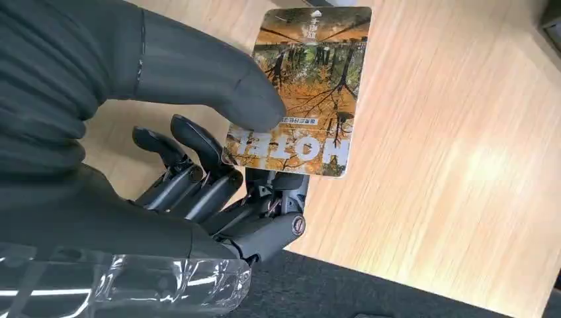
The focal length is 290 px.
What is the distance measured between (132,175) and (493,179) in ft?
1.060

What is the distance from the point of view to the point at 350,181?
0.709 feet

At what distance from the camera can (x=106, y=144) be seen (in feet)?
0.525

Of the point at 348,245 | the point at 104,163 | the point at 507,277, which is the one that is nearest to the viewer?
the point at 104,163

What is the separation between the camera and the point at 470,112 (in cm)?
26.0

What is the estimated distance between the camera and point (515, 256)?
1.041 ft

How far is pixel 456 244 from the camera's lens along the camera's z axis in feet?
0.901

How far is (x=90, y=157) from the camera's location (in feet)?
0.517

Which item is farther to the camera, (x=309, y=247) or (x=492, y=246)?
(x=492, y=246)

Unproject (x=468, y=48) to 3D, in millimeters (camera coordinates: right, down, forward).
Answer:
(165, -99, 249)

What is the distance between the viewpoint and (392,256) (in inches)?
9.53

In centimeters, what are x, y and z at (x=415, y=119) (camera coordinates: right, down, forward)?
(11.1, -3.4, 23.6)

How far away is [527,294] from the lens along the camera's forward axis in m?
0.336

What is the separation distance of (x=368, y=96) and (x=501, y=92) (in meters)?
0.159

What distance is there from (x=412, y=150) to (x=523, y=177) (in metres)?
0.166

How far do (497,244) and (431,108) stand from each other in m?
0.179

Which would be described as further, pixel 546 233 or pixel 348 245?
pixel 546 233

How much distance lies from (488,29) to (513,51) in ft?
0.134

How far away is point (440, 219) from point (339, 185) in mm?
122

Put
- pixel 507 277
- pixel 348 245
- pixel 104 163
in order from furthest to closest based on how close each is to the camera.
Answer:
1. pixel 507 277
2. pixel 348 245
3. pixel 104 163

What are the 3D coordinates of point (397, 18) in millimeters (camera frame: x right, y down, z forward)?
(89, -108, 216)

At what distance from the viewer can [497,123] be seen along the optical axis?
0.277 meters

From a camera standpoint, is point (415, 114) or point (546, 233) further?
point (546, 233)
